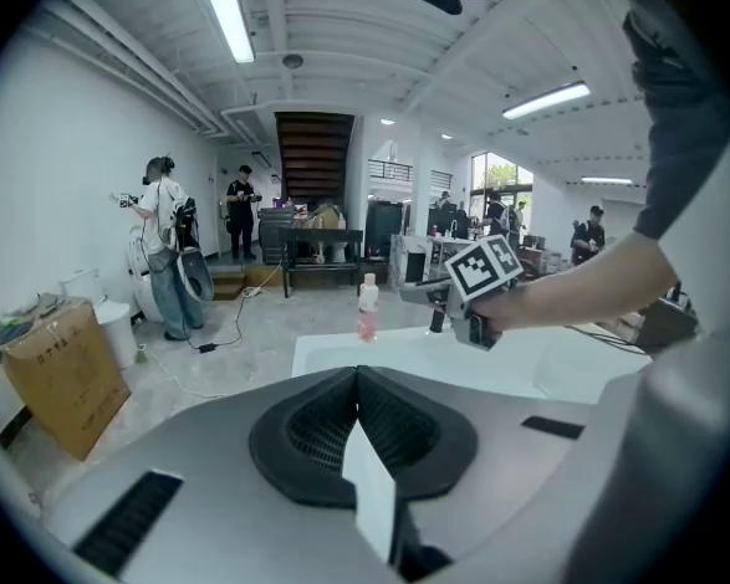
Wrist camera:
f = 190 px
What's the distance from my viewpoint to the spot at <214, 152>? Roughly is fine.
218 centimeters.

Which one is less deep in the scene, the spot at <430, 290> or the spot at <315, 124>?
The spot at <430, 290>.

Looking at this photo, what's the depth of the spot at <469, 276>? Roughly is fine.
24 centimeters.

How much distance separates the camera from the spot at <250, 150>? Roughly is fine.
292 centimeters.

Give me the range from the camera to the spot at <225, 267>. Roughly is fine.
231 centimeters.

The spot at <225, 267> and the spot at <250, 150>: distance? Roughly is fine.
270 centimeters.

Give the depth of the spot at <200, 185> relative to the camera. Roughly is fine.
207 centimeters.

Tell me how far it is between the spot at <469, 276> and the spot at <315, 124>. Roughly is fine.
348 centimeters.

